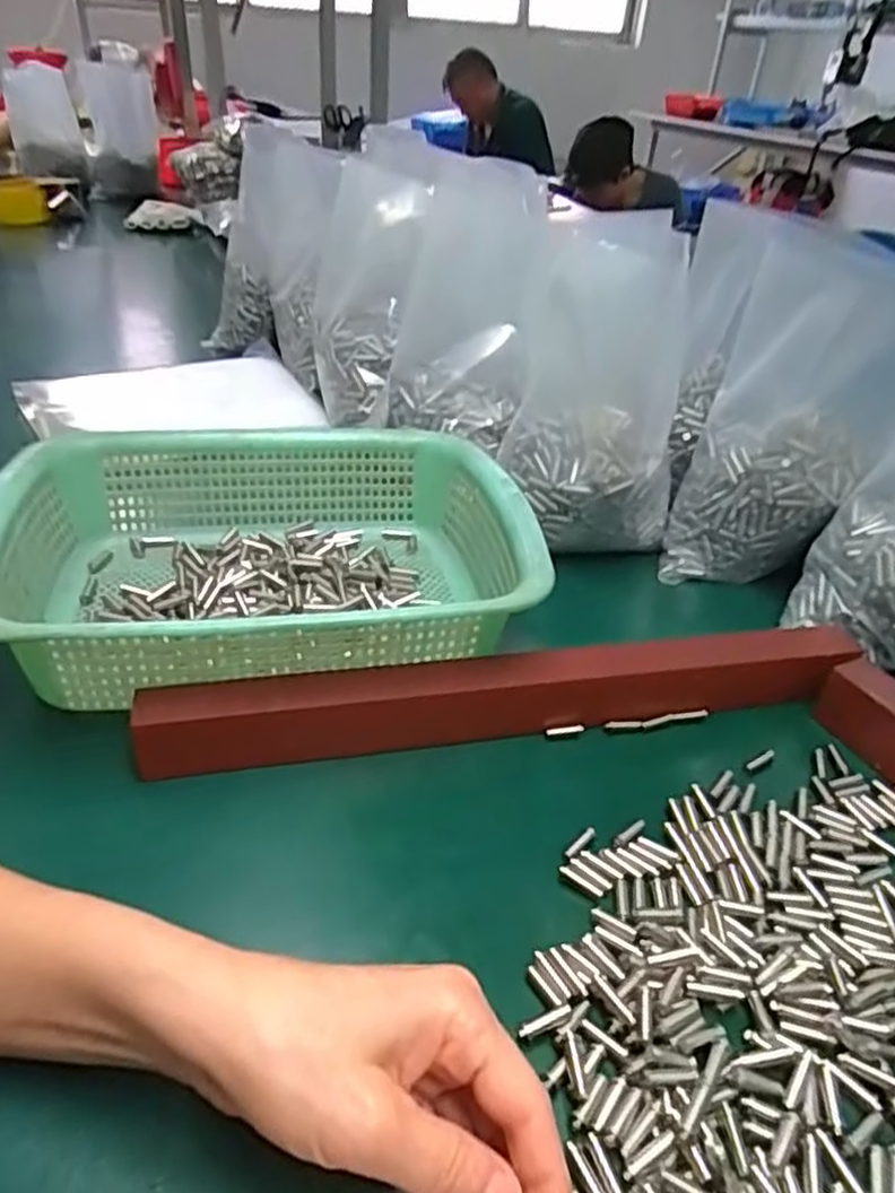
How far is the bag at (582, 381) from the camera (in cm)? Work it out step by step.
Edges: (613, 213), (576, 552)
Actual size ~ 23.9 cm
Size in the image = sqrt((613 - 576)**2 + (552 - 213)**2) = 341 px
Focal length ~ 770 px
Distance from the camera = focal length * actual size / size in the image = 770 * 23.9 / 341 = 54.0 cm
